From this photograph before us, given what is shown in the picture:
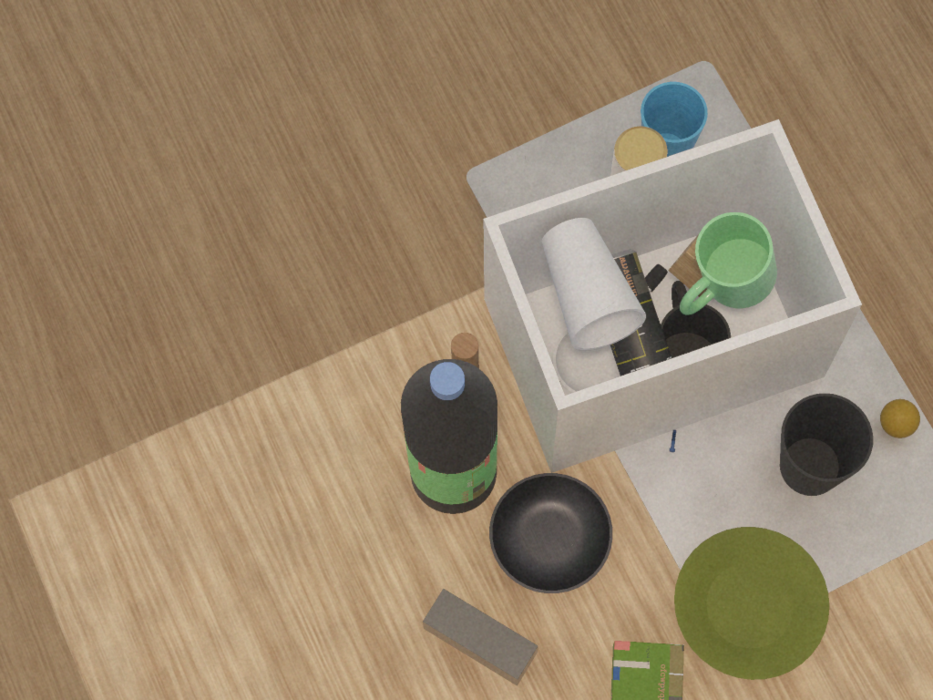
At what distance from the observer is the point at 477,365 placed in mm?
2032

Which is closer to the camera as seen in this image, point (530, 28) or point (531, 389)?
point (531, 389)

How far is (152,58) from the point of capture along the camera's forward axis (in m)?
3.131

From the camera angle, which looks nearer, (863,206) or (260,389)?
(260,389)

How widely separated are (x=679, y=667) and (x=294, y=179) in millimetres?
1350

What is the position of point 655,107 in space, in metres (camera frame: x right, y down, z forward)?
(0.197, -0.253, 2.081)

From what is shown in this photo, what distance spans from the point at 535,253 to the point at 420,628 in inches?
15.30

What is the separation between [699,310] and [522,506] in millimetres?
265

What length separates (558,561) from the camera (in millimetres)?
1993

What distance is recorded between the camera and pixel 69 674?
2824 mm

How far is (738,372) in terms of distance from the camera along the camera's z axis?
1.914 m

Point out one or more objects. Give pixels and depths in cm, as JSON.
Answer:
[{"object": "cup", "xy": [824, 443], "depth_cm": 202.6}, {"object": "ball", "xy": [899, 418], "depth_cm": 199.8}]

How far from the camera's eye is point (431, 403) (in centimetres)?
175.9

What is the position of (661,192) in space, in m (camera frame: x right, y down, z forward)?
(0.190, -0.153, 1.945)

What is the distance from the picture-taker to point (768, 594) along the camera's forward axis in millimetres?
1977

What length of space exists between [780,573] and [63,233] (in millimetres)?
1460

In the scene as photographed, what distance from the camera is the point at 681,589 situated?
196.6 centimetres

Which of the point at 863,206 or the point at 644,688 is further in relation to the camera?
the point at 863,206
